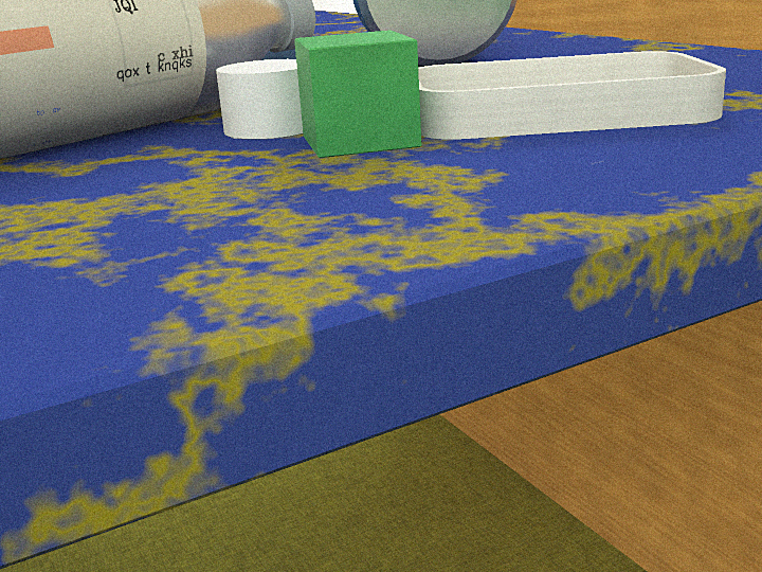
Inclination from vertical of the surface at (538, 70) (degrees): 0
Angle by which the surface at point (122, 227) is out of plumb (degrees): 90
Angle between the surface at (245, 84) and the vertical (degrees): 0
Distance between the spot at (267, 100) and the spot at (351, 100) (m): 0.04
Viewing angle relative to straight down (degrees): 68
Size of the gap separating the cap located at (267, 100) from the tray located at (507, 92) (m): 0.04
